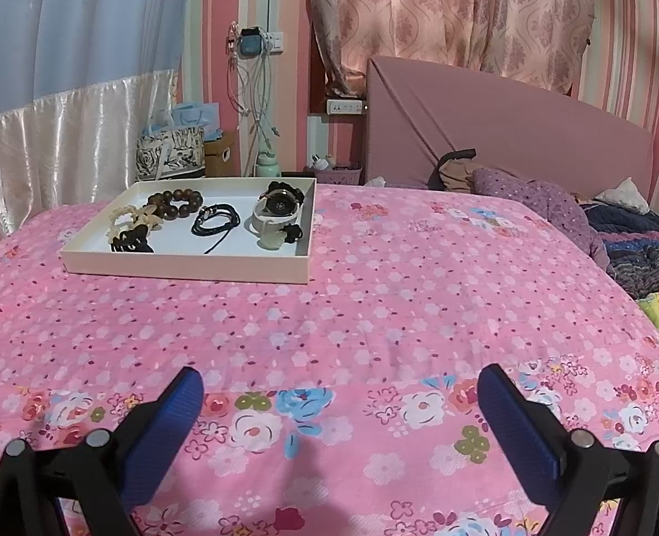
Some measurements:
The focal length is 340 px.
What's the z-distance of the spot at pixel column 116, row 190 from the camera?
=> 78.5 cm
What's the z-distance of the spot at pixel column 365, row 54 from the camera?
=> 119.2 cm
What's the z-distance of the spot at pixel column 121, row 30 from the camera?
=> 58.7 cm
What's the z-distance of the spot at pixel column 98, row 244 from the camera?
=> 41.6 cm
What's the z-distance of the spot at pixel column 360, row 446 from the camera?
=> 21.1 cm
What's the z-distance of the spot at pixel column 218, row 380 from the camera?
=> 25.4 cm
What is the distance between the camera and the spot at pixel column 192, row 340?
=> 28.9 cm
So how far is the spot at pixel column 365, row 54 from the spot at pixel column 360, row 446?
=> 140.6 cm
